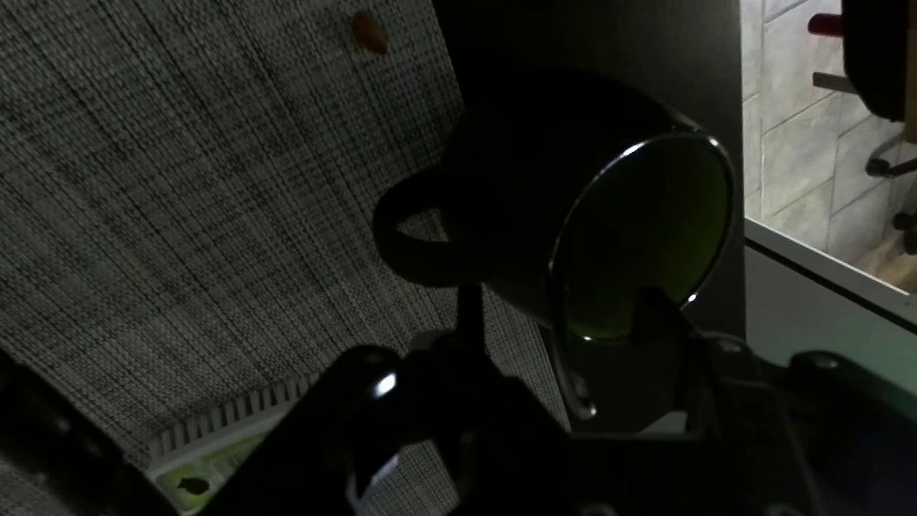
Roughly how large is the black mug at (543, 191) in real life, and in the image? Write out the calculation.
Real size ~ 12.1 cm
Opposite edges: (442, 155), (718, 255)
Size in pixels = sqrt((718 - 442)**2 + (255 - 155)**2) = 294 px
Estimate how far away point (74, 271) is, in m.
0.22
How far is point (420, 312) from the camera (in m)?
0.30
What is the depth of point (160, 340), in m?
0.24
